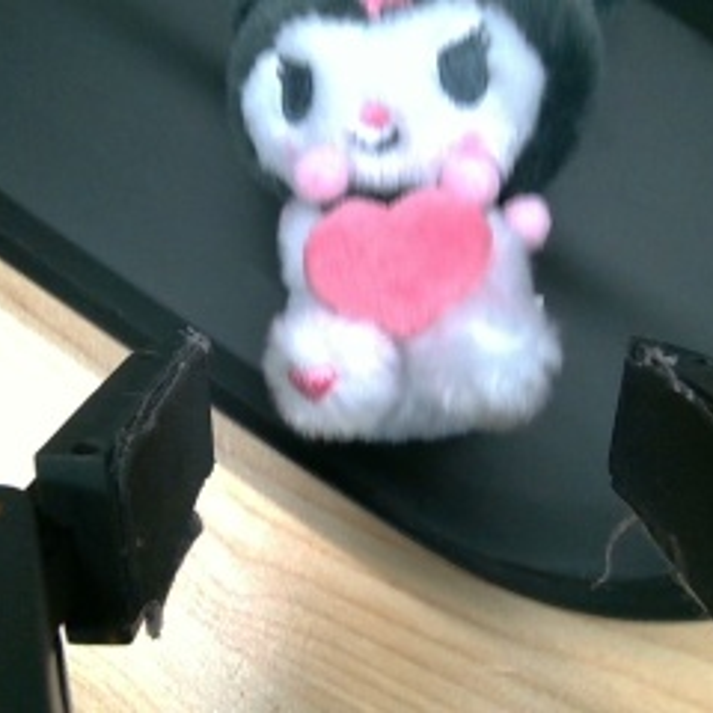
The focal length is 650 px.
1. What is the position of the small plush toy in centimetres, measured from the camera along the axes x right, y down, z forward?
0.9, -4.4, 11.2
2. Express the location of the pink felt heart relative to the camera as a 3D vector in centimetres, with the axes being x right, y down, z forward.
0.6, -1.6, 10.7
